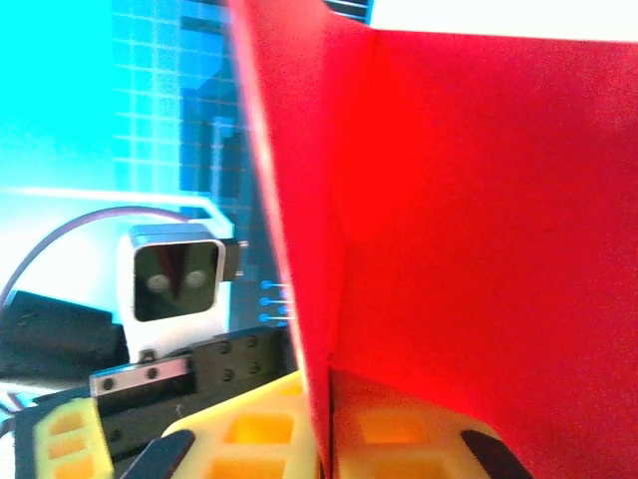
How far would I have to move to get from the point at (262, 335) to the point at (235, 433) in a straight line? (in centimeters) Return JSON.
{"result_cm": 15.3}

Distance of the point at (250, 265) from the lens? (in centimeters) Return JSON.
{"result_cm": 75.7}

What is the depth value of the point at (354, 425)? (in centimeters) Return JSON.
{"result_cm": 6.4}

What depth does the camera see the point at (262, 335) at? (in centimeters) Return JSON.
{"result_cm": 21.9}

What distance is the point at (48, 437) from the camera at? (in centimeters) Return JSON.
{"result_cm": 13.6}

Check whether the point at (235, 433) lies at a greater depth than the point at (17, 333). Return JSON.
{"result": false}

